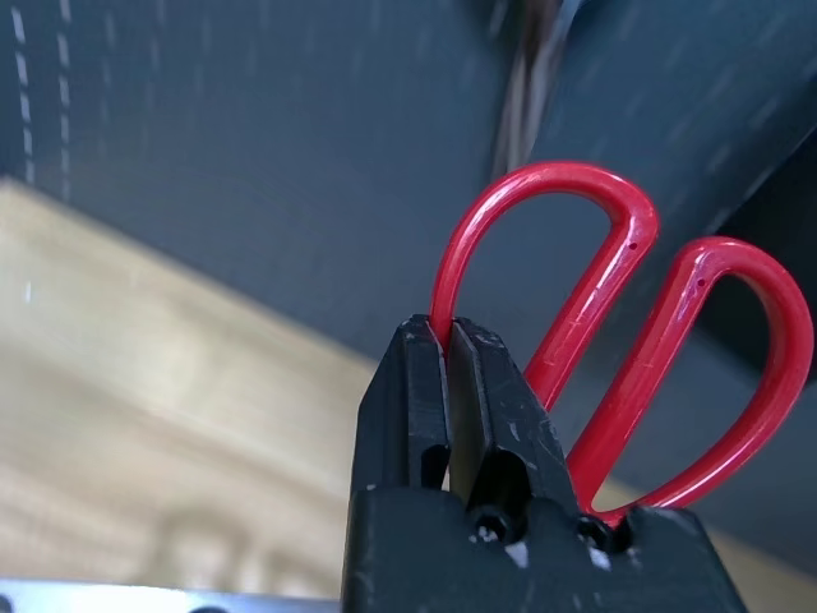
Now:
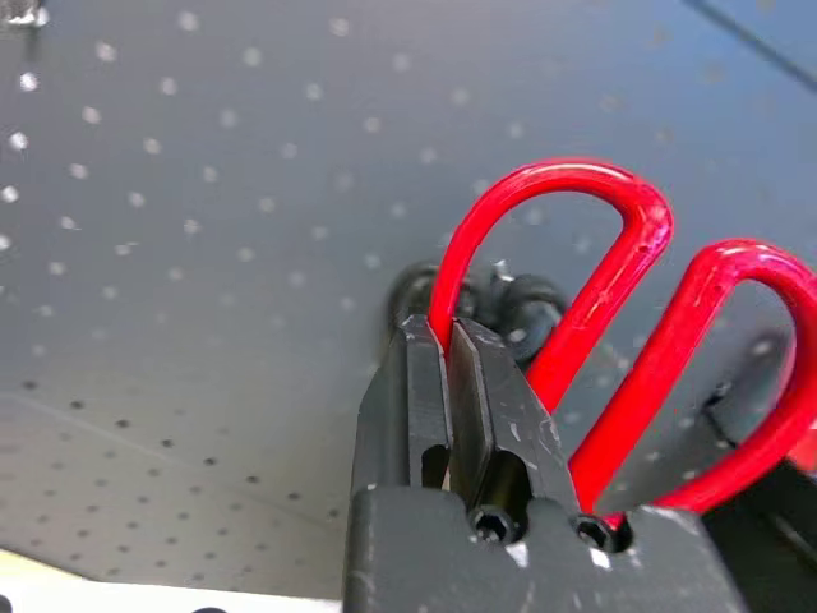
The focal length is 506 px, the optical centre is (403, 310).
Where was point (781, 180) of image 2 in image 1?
out of view
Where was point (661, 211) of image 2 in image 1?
moved
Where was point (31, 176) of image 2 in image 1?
out of view
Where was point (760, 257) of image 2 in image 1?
moved
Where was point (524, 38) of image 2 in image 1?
out of view
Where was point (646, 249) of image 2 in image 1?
moved
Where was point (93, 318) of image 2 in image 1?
out of view
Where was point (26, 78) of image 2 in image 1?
out of view
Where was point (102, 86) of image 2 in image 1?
out of view
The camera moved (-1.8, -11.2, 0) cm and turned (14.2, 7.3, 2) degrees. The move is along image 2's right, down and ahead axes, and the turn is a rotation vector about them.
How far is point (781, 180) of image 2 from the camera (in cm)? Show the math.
Same point in image 1: out of view, so can't triangulate
Estimated depth ≈ 18.8 cm
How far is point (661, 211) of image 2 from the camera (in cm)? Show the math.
Same point in image 1: it moved, so can't triangulate
Estimated depth ≈ 10.2 cm
